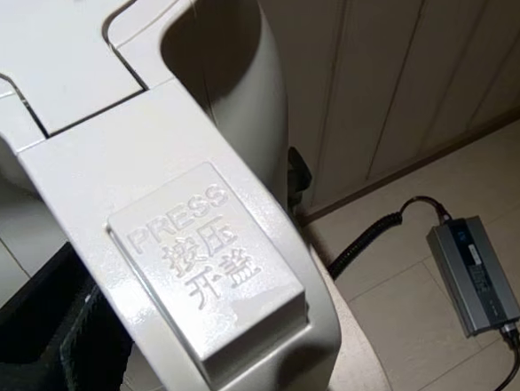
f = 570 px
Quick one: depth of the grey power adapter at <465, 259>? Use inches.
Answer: 43.3 inches
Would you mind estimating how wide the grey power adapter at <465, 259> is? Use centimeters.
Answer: 11.0 centimeters
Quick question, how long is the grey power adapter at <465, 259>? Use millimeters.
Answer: 228 millimeters
